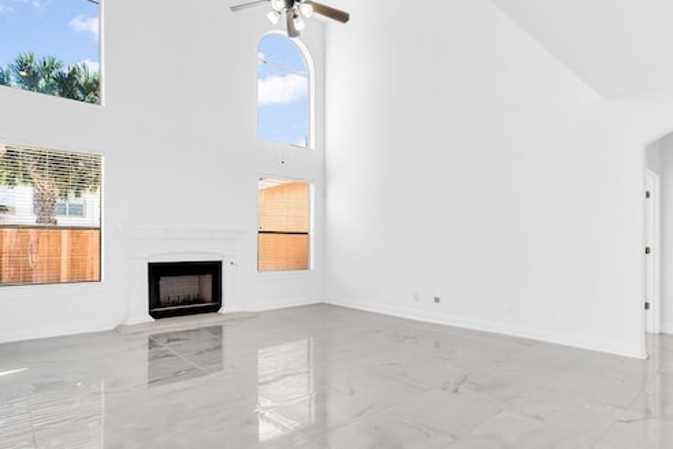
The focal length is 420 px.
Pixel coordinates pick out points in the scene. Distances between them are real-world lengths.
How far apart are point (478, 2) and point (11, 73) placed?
5953 millimetres

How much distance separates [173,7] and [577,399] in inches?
287

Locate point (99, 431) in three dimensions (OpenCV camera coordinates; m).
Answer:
(-1.48, 1.31, 2.72)

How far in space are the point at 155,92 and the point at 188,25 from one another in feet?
4.11

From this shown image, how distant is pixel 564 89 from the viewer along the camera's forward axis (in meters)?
4.78

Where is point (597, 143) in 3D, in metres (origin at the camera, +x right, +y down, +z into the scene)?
(2.92, -0.91, 4.50)

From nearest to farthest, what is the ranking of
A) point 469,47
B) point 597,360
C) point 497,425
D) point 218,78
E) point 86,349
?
point 497,425 → point 597,360 → point 86,349 → point 469,47 → point 218,78

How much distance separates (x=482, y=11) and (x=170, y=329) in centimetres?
600

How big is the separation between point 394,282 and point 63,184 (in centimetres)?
481

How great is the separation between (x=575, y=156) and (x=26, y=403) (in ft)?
18.6

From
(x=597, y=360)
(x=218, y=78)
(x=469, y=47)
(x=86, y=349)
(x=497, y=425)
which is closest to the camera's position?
(x=497, y=425)

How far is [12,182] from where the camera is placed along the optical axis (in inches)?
216

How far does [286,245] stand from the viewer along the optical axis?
7.90 metres

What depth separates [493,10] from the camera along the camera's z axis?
5.45 m

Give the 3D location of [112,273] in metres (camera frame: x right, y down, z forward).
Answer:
(-3.04, 0.68, 6.04)

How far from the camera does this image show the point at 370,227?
727 cm

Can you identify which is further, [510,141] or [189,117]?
[189,117]

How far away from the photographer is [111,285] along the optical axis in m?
6.02

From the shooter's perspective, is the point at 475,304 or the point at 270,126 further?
the point at 270,126

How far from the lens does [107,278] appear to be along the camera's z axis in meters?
6.00

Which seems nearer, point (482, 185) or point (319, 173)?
point (482, 185)

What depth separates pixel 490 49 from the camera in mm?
5510

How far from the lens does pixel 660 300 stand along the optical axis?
5.18m
